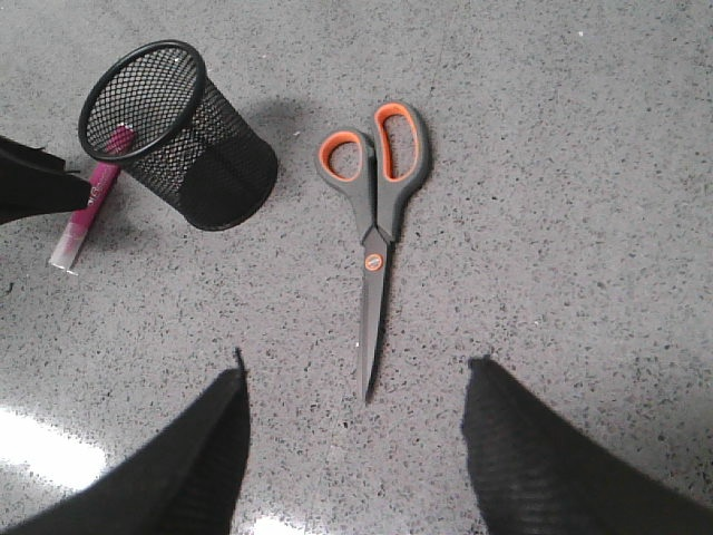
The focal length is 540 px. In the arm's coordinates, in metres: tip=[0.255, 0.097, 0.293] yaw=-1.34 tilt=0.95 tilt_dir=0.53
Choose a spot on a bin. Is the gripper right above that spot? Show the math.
Bin: pixel (184, 133)
Going straight down, the gripper lands at: (508, 494)
Error right in the picture ≈ -0.133 m
Error up in the picture ≈ 0.189 m
Picture right, in the arm's axes = (cos(yaw), sin(yaw)) = (cos(-1.34), sin(-1.34)) = (0.229, -0.973)
Picture up, in the arm's axes = (-sin(yaw), cos(yaw)) = (0.973, 0.229)
Move = error right × picture right + error up × picture up = -0.133 × (0.229, -0.973) + 0.189 × (0.973, 0.229) = (0.153, 0.173) m
Target = tip + move = (0.255, 0.097) + (0.153, 0.173) = (0.408, 0.270) m
Length of the move = √(0.153² + 0.173²) = 0.231 m
Lined up (within 0.02 m)? 0.231 ≥ 0.02, so no
